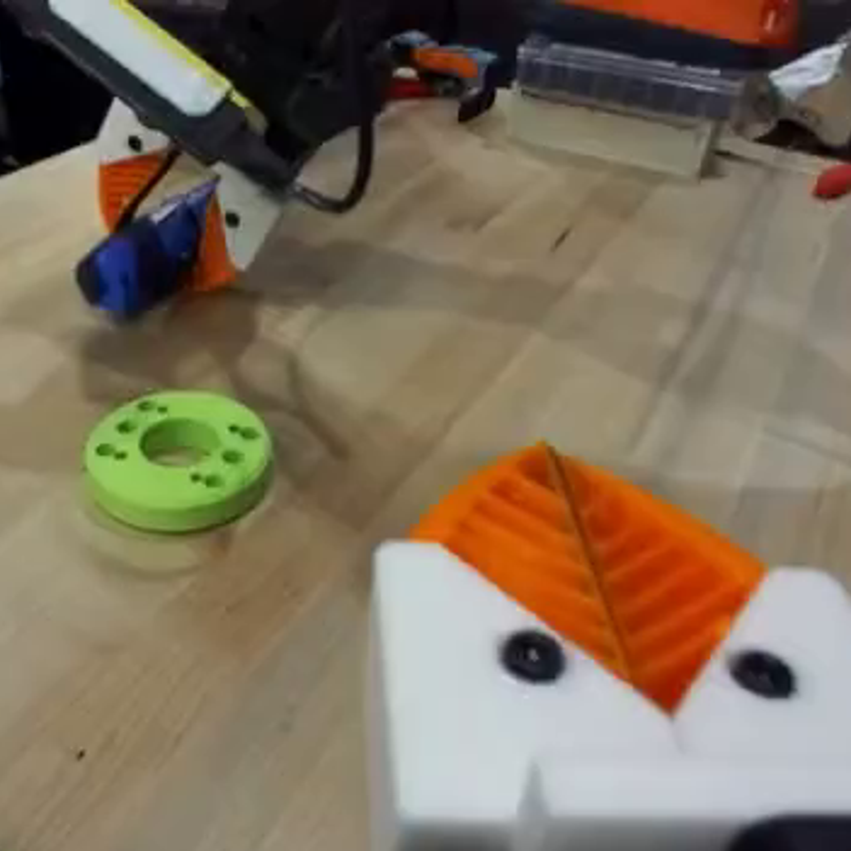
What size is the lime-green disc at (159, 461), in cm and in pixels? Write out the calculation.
True span ≈ 8.8 cm
Edge pixels: (83, 461), (270, 461)
Span in the image = 270 - 83 = 187 px
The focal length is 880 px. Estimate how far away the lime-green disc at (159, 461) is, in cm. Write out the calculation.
Depth = focal length * true span / span in the image = 880 * 8.8 / 187 = 41.4 cm
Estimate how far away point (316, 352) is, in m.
0.54
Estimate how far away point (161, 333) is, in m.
0.55
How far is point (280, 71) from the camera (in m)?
0.47
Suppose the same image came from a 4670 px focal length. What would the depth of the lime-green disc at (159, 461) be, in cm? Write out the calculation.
Depth = focal length * true span / span in the image = 4670 * 8.8 / 187 = 219.8 cm
